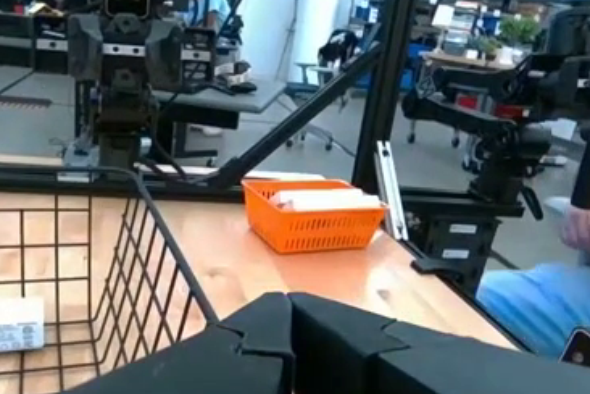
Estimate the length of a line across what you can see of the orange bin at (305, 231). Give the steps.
Physical span ≈ 16.6 cm
Edges: (247, 216), (384, 216)
Span in the image = 384 − 247 = 137 px
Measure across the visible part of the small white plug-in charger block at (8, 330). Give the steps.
Physical span ≈ 3.9 cm
Edges: (7, 297), (10, 351)
Span in the image = √((10 − 7)² + (351 − 297)²) = 54 px
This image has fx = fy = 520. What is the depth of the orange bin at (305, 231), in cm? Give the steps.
Distance from the camera = focal length × physical span / span in the image = 520 × 16.6 / 137 = 63.0 cm
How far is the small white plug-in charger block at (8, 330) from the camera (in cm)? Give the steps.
Distance from the camera = focal length × physical span / span in the image = 520 × 3.9 / 54 = 37.6 cm
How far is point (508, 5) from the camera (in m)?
4.810
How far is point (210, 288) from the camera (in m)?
0.503
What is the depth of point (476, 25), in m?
4.787
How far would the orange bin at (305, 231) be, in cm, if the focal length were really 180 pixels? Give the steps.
Distance from the camera = focal length × physical span / span in the image = 180 × 16.6 / 137 = 21.8 cm
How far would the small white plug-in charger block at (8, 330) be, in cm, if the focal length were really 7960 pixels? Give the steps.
Distance from the camera = focal length × physical span / span in the image = 7960 × 3.9 / 54 = 574.9 cm
